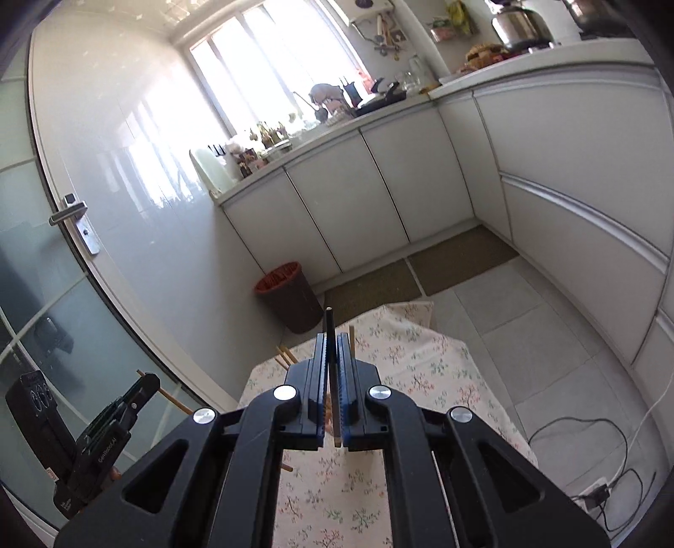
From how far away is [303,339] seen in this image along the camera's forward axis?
4.076 feet

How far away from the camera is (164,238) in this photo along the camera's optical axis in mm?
794

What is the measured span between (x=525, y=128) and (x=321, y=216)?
3.242ft

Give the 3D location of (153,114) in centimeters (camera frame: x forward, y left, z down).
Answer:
(85.4, 88.2, -81.2)

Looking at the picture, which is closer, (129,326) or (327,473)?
(327,473)

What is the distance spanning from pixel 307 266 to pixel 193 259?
0.641m

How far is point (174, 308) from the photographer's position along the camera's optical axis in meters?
0.740

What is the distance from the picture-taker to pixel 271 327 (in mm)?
1274

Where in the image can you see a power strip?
(598,493)

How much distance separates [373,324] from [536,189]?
647 millimetres

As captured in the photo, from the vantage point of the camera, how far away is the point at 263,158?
5.041ft

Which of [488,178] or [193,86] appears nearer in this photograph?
[488,178]

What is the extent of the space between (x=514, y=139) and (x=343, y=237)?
931mm

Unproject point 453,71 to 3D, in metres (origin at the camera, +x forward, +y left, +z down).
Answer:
(0.977, -0.673, -1.156)

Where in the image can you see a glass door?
[76,228]

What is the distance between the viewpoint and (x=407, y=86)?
1.117 m

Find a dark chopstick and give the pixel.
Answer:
(333, 367)

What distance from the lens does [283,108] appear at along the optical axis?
1526mm

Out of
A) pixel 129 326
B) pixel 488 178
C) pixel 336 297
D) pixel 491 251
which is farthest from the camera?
pixel 336 297

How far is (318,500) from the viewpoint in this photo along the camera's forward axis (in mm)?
340
